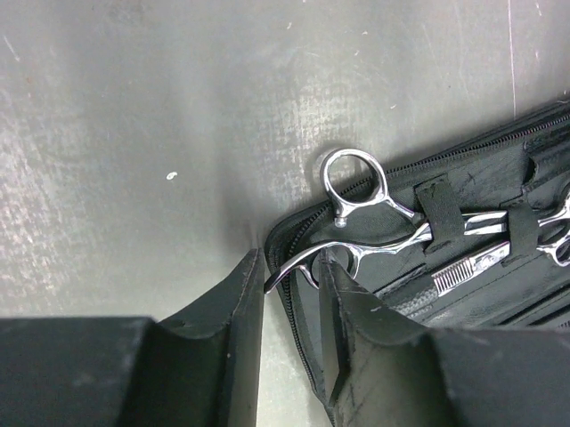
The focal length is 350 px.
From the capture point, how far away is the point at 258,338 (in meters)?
0.12

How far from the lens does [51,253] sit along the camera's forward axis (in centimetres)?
12.7

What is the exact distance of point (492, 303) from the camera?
0.20m

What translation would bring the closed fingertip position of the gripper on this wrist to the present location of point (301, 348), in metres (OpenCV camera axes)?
(0.005, 0.050, 0.029)

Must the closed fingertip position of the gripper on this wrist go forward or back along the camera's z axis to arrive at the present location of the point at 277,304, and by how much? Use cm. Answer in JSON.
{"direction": "forward", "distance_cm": 1.9}

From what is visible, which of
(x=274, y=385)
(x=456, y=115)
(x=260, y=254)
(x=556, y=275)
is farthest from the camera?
(x=556, y=275)

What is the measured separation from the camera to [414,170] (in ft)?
0.52

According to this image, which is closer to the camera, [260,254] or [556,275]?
[260,254]

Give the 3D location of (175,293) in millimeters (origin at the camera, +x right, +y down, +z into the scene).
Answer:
(-49, 34, 149)

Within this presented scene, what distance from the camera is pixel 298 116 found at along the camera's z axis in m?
0.14

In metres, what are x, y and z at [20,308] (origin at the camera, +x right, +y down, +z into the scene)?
(-0.102, 0.036, 0.130)

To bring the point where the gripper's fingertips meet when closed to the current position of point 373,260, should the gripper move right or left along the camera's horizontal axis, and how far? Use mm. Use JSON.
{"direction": "right", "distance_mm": 39}

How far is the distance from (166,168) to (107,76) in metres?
0.04

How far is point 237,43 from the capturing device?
12.3 centimetres

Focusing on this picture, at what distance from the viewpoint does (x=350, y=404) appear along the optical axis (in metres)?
0.07

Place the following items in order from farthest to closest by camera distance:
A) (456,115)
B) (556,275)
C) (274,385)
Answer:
(556,275) → (274,385) → (456,115)

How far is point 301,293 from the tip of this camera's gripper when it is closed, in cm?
2.5

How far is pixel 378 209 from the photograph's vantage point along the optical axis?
15.9 cm

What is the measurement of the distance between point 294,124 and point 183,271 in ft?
0.25

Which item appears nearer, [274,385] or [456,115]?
[456,115]

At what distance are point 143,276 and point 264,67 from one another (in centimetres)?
9.5

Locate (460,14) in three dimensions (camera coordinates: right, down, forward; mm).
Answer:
(73, -85, 146)

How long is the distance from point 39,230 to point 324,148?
0.11 m

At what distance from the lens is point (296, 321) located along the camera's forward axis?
16.8 centimetres

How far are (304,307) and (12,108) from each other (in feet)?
0.45

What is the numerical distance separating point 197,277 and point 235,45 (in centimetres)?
9.3

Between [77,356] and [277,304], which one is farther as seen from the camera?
[277,304]
